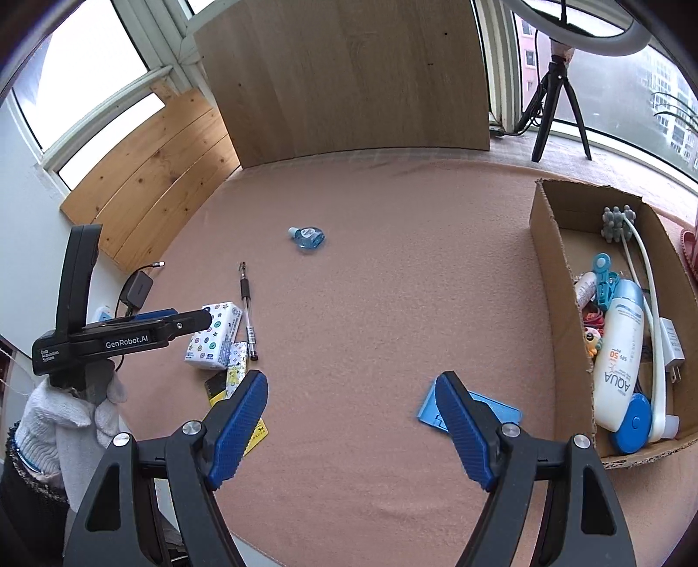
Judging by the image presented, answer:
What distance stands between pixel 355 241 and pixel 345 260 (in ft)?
0.095

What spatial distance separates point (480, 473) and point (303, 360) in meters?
0.200

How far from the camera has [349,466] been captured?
7.12 inches

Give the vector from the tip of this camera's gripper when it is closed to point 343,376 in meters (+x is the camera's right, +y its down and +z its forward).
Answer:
(-0.007, 0.027, 0.095)

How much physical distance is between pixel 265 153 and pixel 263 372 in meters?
0.491

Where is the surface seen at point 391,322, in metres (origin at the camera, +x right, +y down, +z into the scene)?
(0.036, 0.018, 0.239)

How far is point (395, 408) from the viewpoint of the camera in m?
0.197

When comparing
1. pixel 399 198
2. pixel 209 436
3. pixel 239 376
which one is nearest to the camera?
pixel 209 436

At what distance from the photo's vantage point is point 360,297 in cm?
26.3

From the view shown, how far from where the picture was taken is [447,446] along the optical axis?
0.554 ft

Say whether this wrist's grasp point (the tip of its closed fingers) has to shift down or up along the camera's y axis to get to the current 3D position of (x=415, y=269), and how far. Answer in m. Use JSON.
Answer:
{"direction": "up", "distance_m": 0.069}

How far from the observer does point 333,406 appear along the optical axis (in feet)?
0.695

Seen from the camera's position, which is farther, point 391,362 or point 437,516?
point 391,362

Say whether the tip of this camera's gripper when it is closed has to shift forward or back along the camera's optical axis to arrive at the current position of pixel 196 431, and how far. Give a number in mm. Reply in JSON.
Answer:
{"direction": "back", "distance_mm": 62}

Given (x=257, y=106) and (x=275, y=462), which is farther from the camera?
(x=257, y=106)

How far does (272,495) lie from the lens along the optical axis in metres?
0.179

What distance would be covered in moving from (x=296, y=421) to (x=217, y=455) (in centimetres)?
16.2

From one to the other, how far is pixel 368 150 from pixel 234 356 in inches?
15.90

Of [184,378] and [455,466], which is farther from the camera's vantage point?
[184,378]

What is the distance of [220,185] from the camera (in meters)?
0.556

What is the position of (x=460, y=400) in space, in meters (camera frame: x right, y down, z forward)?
(0.040, 0.035, 0.087)

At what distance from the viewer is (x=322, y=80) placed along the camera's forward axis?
1.141 ft

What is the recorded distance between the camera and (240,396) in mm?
89

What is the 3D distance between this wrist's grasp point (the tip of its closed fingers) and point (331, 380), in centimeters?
10.3

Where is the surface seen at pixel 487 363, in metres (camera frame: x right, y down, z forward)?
(0.110, 0.049, 0.192)

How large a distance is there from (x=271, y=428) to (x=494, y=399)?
18.9cm

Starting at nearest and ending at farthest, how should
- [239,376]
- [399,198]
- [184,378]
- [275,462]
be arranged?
[275,462], [239,376], [184,378], [399,198]
